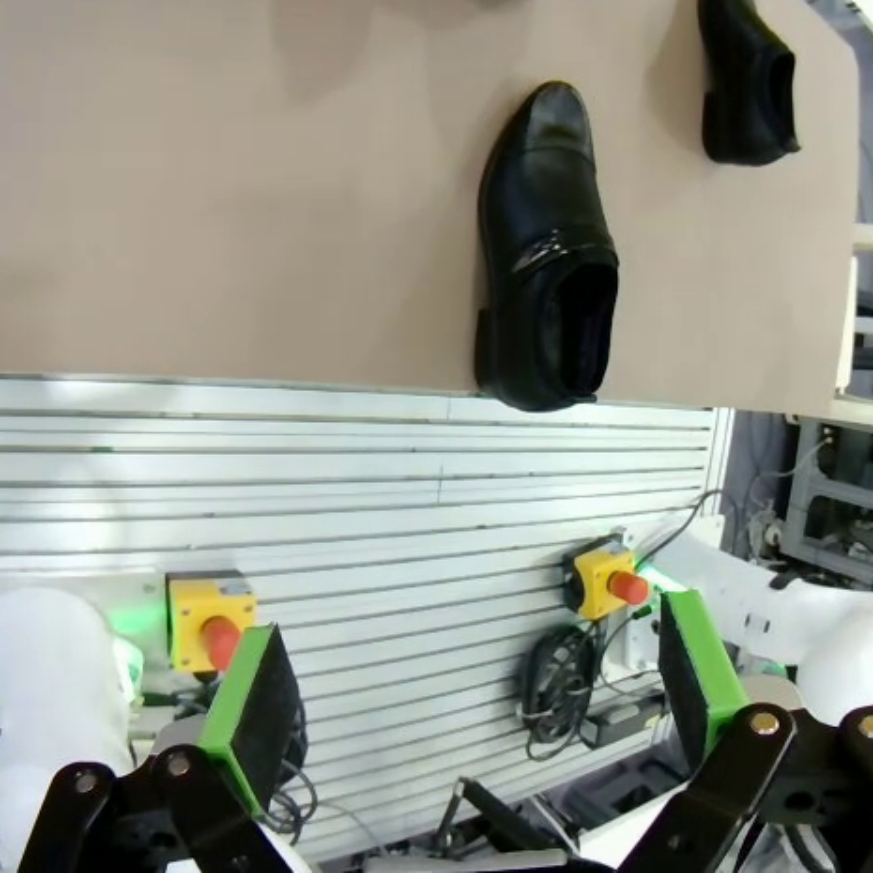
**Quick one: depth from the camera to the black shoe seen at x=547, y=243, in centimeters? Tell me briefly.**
Approximately 48.1 cm.

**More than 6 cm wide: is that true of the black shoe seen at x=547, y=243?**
Yes

